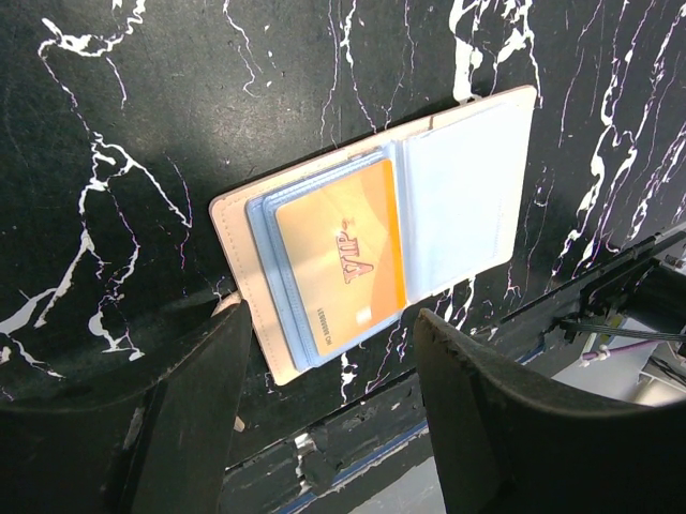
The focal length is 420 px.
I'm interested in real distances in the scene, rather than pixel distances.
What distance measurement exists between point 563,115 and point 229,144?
199 mm

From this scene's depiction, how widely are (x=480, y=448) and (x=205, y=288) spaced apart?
0.117m

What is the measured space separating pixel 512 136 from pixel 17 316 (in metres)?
0.214

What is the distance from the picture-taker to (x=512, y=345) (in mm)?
354

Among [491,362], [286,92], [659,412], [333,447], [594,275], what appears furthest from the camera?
[594,275]

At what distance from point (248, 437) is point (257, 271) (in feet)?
0.336

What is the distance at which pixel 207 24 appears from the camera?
4.82 inches

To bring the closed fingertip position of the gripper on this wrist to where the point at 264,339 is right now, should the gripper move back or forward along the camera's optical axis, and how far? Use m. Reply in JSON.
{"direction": "forward", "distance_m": 0.036}

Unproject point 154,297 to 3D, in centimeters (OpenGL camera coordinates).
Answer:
(-6.6, -1.4, -15.3)

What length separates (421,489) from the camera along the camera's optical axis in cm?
39.2

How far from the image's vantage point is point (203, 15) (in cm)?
12.1

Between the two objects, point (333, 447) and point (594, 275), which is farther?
point (594, 275)

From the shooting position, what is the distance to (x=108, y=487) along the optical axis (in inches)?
2.48

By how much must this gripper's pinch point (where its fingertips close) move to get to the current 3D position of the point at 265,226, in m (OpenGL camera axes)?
(-0.025, 0.031, -0.009)

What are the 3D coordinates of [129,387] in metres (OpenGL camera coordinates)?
(-0.037, -0.023, -0.076)

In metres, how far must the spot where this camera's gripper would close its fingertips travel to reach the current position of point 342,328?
0.057

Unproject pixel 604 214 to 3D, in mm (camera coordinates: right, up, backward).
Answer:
(214, 36, -331)

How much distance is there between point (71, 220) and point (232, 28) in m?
0.076

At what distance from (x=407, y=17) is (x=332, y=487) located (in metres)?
0.283

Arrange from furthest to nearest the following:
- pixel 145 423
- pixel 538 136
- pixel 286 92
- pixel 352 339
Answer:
pixel 538 136 > pixel 352 339 > pixel 286 92 > pixel 145 423

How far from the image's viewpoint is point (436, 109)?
186 mm

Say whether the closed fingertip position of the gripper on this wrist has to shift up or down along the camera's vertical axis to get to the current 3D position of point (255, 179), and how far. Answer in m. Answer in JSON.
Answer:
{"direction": "up", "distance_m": 0.048}

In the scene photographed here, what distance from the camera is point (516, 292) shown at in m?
0.311

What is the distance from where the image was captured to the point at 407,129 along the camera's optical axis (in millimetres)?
177

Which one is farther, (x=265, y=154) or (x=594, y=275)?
(x=594, y=275)

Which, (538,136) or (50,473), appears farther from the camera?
(538,136)

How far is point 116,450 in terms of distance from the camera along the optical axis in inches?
2.39
